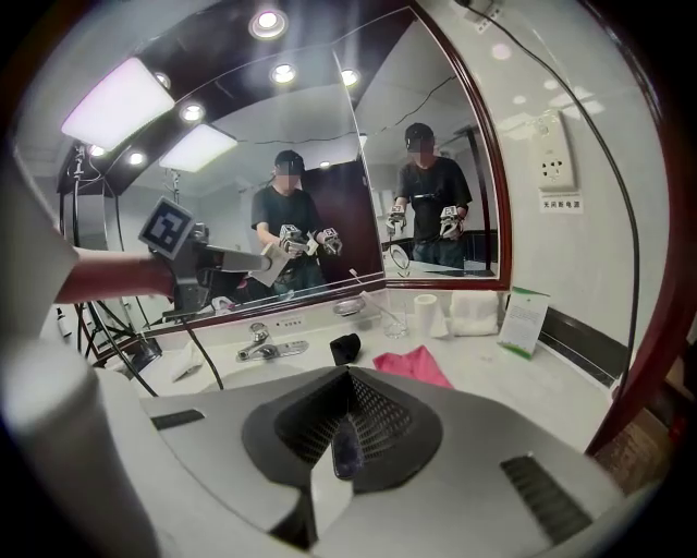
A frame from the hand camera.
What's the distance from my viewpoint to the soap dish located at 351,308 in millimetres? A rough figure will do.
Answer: The depth is 516 millimetres.
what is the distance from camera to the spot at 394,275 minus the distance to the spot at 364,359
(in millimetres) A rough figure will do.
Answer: Approximately 146 millimetres.
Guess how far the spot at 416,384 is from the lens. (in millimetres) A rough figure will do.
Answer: About 80 millimetres from the camera.
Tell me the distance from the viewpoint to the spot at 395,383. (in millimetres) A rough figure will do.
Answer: It's roughly 83 millimetres from the lens.
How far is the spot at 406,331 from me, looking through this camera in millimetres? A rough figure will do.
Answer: It's about 464 millimetres away.
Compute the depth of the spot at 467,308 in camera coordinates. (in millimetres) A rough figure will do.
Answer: Approximately 393 millimetres.
